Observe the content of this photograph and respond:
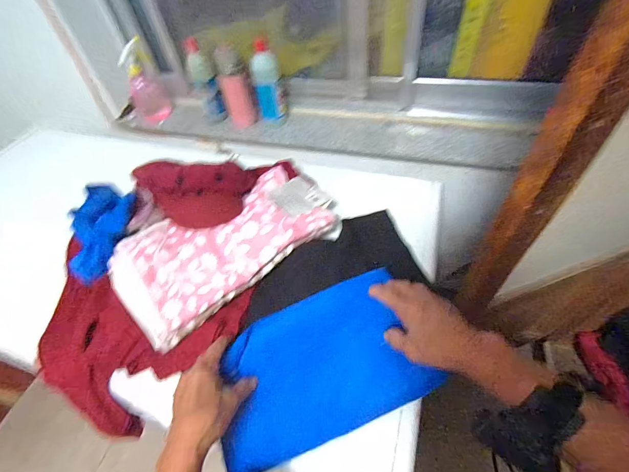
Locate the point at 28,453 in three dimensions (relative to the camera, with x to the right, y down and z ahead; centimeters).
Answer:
(-101.8, 77.5, 112.6)

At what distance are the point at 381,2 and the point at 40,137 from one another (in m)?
0.975

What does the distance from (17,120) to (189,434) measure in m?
1.469

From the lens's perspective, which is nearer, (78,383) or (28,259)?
(78,383)

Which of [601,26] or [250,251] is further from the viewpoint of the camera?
[250,251]

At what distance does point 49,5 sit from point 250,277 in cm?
83.8

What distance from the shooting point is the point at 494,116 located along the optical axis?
2.300 feet

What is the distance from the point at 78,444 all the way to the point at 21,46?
57.72 inches

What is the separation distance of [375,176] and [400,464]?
49.1 centimetres

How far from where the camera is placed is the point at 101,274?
48.1 cm

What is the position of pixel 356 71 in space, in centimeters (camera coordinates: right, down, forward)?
(10.3, -40.2, 77.1)

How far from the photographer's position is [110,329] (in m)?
0.440

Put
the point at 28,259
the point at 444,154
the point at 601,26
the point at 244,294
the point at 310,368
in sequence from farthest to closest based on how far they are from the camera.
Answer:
the point at 28,259, the point at 444,154, the point at 244,294, the point at 310,368, the point at 601,26

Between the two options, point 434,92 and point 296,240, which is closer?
point 296,240

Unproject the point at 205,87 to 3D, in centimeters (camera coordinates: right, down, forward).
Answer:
(-27.5, -37.5, 80.0)

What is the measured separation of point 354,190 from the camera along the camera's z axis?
639 millimetres

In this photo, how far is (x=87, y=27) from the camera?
0.801 metres

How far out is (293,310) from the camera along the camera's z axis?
1.411ft

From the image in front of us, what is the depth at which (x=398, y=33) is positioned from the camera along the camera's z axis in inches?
26.66

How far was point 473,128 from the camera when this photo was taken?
0.735 metres

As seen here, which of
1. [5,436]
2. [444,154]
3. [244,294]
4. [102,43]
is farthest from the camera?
[5,436]

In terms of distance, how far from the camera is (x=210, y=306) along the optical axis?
43.0 centimetres

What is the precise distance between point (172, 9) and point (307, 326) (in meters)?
0.860
